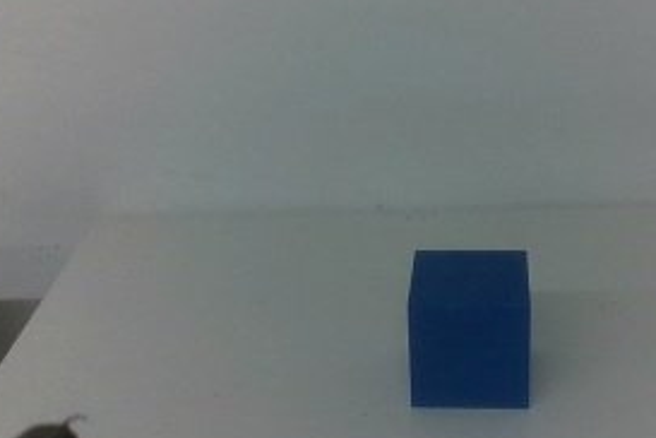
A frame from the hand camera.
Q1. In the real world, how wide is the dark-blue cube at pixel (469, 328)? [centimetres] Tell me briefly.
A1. The real width of the dark-blue cube at pixel (469, 328) is roughly 4.8 cm.

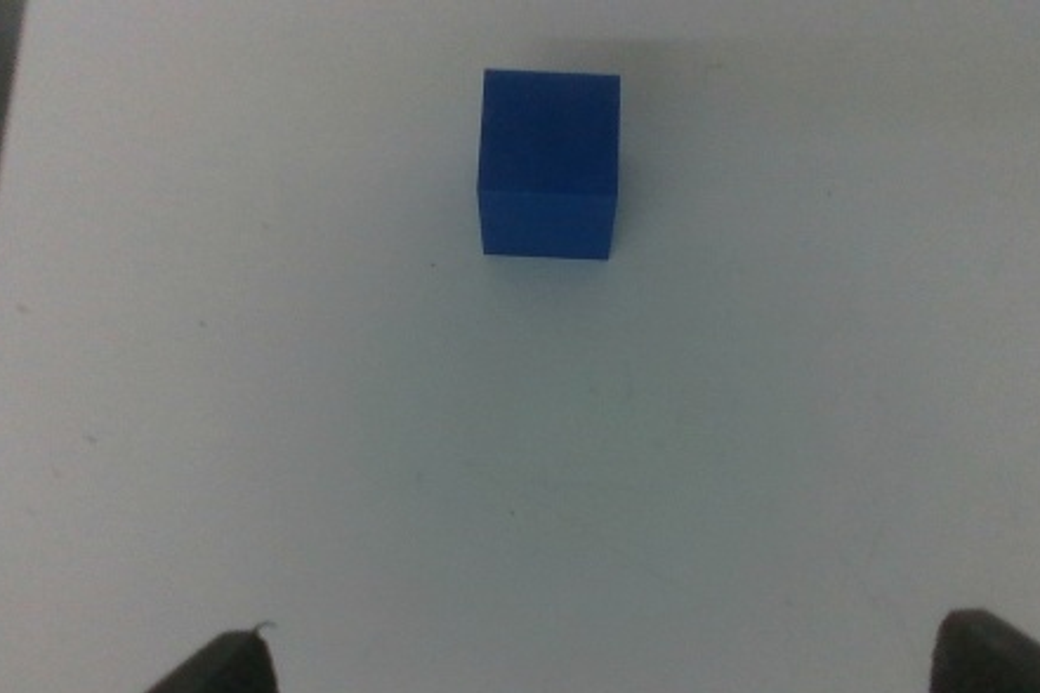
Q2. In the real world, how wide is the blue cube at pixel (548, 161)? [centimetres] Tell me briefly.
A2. The real width of the blue cube at pixel (548, 161) is roughly 4.8 cm.

